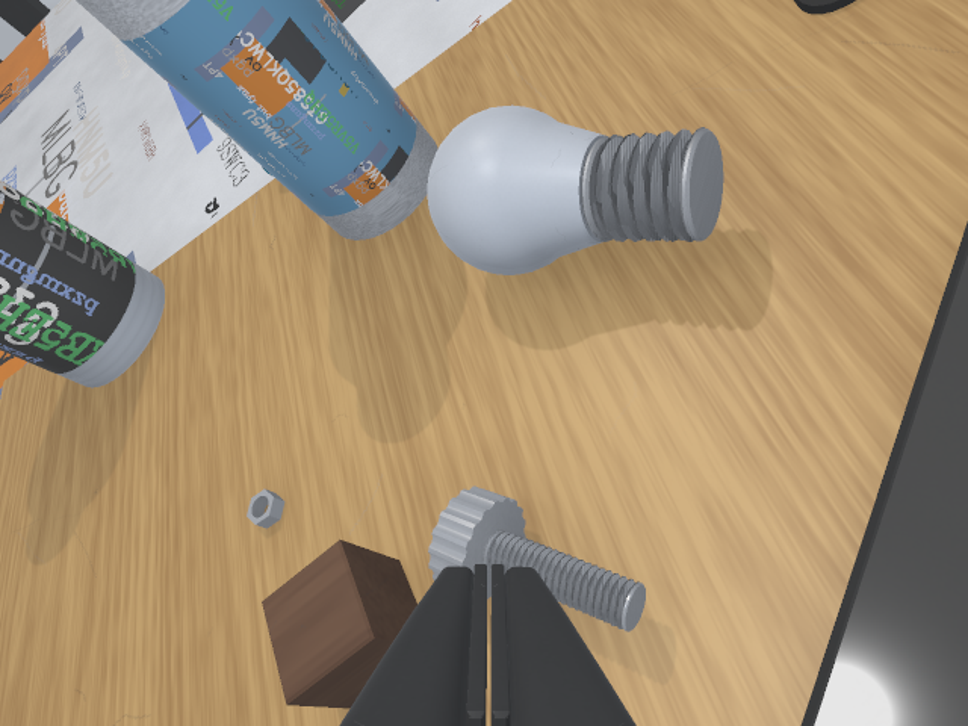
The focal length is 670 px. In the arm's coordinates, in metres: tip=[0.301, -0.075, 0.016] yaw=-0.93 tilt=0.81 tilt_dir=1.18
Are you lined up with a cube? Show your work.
Cube: pixel (336, 623)
Spot straight below the gripper: (596, 646)
Error right in the picture ≈ -0.050 m
Error up in the picture ≈ 0.005 m
Picture right, in the arm's axes = (cos(yaw), sin(yaw)) = (cos(-0.93), sin(-0.93)) = (0.598, -0.802)
Picture up, in the arm's axes = (-sin(yaw), cos(yaw)) = (0.802, 0.598)
Move = error right × picture right + error up × picture up = -0.050 × (0.598, -0.802) + 0.005 × (0.802, 0.598) = (-0.026, 0.043) m
New position = tip + move = (0.301, -0.075) + (-0.026, 0.043) = (0.275, -0.032) m
Length of the move = √((-0.026)² + 0.043²) = 0.050 m
Lined up (within 0.02 m)? 0.050 ≥ 0.02, so no
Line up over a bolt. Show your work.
Bolt: pixel (493, 540)
Spot straight below the gripper: (596, 646)
Error right in the picture ≈ -0.016 m
Error up in the picture ≈ 0.021 m
Picture right, in the arm's axes = (cos(yaw), sin(yaw)) = (cos(-0.93), sin(-0.93)) = (0.598, -0.802)
Picture up, in the arm's axes = (-sin(yaw), cos(yaw)) = (0.802, 0.598)
Move = error right × picture right + error up × picture up = -0.016 × (0.598, -0.802) + 0.021 × (0.802, 0.598) = (0.007, 0.025) m
New position = tip + move = (0.301, -0.075) + (0.007, 0.025) = (0.308, -0.050) m
Length of the move = √(0.007² + 0.025²) = 0.026 m
Lined up before moving (within 0.02 m)? 0.026 ≥ 0.02, so no
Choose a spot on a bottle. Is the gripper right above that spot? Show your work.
Bottle: pixel (289, 100)
Spot straight below the gripper: (596, 646)
Error right in the picture ≈ -0.060 m
Error up in the picture ≈ 0.143 m
Picture right, in the arm's axes = (cos(yaw), sin(yaw)) = (cos(-0.93), sin(-0.93)) = (0.598, -0.802)
Picture up, in the arm's axes = (-sin(yaw), cos(yaw)) = (0.802, 0.598)
Move = error right × picture right + error up × picture up = -0.060 × (0.598, -0.802) + 0.143 × (0.802, 0.598) = (0.079, 0.134) m
New position = tip + move = (0.301, -0.075) + (0.079, 0.134) = (0.380, 0.059) m
Length of the move = √(0.079² + 0.134²) = 0.156 m
Lined up (within 0.02 m)? 0.156 ≥ 0.02, so no
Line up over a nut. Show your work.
Nut: pixel (260, 505)
Spot straight below the gripper: (596, 646)
Error right in the picture ≈ -0.105 m
Error up in the picture ≈ 0.045 m
Picture right, in the arm's axes = (cos(yaw), sin(yaw)) = (cos(-0.93), sin(-0.93)) = (0.598, -0.802)
Picture up, in the arm's axes = (-sin(yaw), cos(yaw)) = (0.802, 0.598)
Move = error right × picture right + error up × picture up = -0.105 × (0.598, -0.802) + 0.045 × (0.802, 0.598) = (-0.027, 0.111) m
New position = tip + move = (0.301, -0.075) + (-0.027, 0.111) = (0.274, 0.036) m
Length of the move = √((-0.027)² + 0.111²) = 0.114 m
Lined up before moving (within 0.02 m)? 0.114 ≥ 0.02, so no
